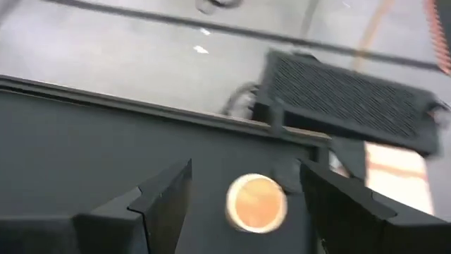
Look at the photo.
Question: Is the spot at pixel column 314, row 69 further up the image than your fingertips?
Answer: yes

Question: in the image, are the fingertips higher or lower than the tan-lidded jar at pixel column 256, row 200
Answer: higher

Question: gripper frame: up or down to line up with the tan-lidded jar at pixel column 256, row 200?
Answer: down

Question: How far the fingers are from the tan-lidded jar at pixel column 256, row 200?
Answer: roughly 14.2 cm

